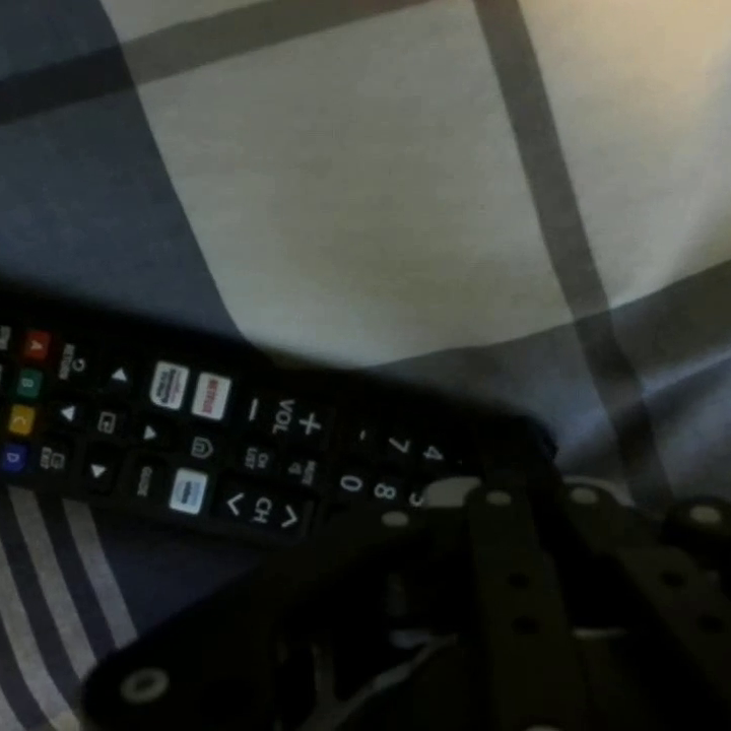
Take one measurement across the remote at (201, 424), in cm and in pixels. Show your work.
True size ~ 4.5 cm
Endpoints: (179, 522), (221, 337)
Size in the image = sqrt((221 - 179)**2 + (522 - 337)**2) = 190 px
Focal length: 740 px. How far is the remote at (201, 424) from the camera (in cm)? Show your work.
Depth = focal length * true size / size in the image = 740 * 4.5 / 190 = 17.5 cm
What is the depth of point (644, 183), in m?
0.17
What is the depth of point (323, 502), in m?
0.18
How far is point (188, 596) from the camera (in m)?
0.19
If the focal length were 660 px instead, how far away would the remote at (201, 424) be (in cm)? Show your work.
Depth = focal length * true size / size in the image = 660 * 4.5 / 190 = 15.6 cm
